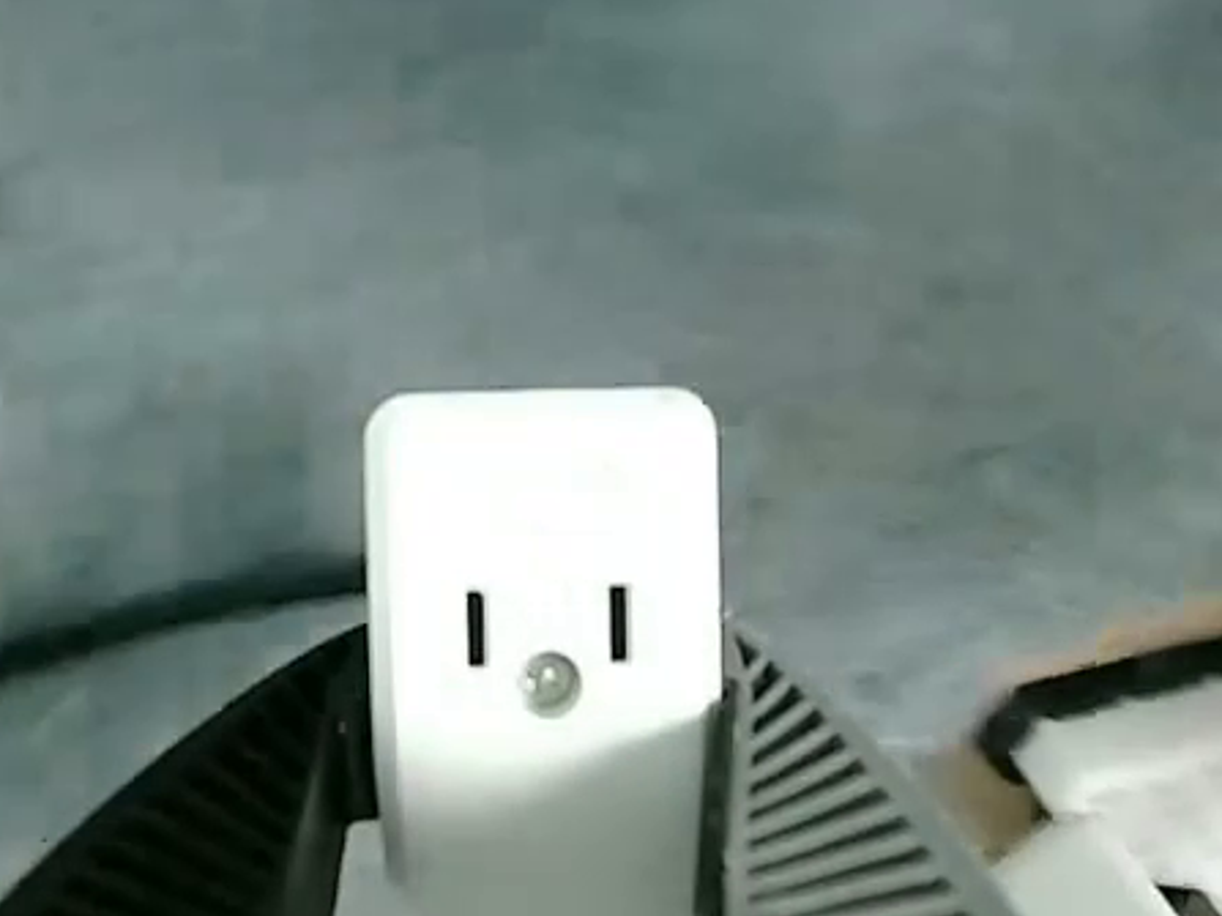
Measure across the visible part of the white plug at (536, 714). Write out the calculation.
Actual size ≈ 3.1 cm
Edges: (374, 718), (708, 710)
Size in the image = √((708 − 374)² + (718 − 710)²) = 334 px
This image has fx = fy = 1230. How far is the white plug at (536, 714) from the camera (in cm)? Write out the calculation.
Depth = focal length × actual size / size in the image = 1230 × 3.1 / 334 = 11.4 cm
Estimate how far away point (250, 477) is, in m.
0.180
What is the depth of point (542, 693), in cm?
11.5
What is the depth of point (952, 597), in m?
0.207
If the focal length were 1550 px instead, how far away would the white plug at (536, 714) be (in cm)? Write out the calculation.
Depth = focal length × actual size / size in the image = 1550 × 3.1 / 334 = 14.4 cm
